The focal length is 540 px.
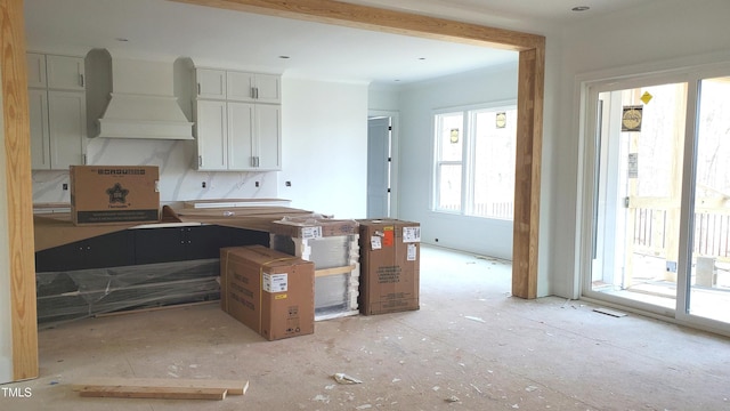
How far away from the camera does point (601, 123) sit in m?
5.10

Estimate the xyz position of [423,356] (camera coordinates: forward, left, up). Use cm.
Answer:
(368, -40, -103)

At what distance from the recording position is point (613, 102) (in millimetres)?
5043

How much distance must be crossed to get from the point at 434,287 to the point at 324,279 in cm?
165

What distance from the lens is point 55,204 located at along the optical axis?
6184 mm

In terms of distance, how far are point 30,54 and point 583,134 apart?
237 inches

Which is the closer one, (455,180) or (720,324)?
(720,324)

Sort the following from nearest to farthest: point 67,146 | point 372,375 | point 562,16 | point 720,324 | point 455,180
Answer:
1. point 372,375
2. point 720,324
3. point 562,16
4. point 67,146
5. point 455,180

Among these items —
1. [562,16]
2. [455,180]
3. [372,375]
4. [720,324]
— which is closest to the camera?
[372,375]

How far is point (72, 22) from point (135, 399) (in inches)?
151

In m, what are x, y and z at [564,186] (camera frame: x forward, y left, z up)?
(5.26, -1.94, 0.18)

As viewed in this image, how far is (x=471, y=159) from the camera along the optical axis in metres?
8.05

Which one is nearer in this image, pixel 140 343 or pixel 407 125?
pixel 140 343

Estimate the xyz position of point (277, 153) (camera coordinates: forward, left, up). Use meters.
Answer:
(7.54, 1.22, 0.73)

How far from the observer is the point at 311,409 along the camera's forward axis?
114 inches

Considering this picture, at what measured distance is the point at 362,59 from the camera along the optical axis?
6.86 metres

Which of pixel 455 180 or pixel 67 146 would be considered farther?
pixel 455 180

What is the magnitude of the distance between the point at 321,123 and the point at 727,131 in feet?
17.9

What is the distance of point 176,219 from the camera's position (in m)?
4.70

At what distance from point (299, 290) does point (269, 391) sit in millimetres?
1027

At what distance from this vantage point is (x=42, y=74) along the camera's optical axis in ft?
20.1

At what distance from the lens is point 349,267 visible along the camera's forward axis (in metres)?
4.55

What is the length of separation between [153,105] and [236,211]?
2240 mm
